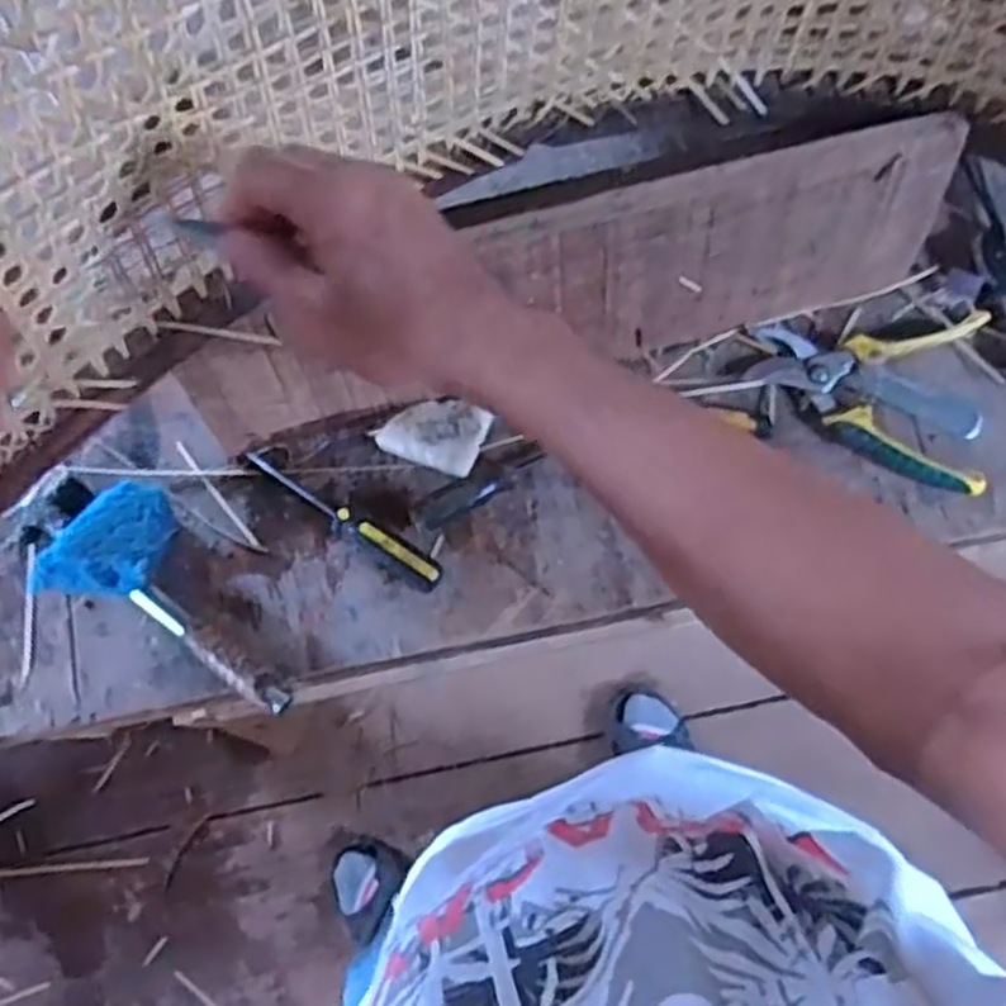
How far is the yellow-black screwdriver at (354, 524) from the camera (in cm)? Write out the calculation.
Edges: (248, 452), (438, 583)
Physical size across the line of sight ≈ 16.4 cm
Size in pixels = √((438 − 248)² + (583 − 452)²) = 231 px
Focal length ≈ 940 px
Distance from the camera = focal length × physical size / size in pixels = 940 × 16.4 / 231 = 66.7 cm
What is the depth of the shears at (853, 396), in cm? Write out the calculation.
Edges: (753, 330), (976, 330)
Physical size across the line of sight ≈ 16.4 cm
Size in pixels = 976 − 753 = 223 px
Distance from the camera = focal length × physical size / size in pixels = 940 × 16.4 / 223 = 69.1 cm
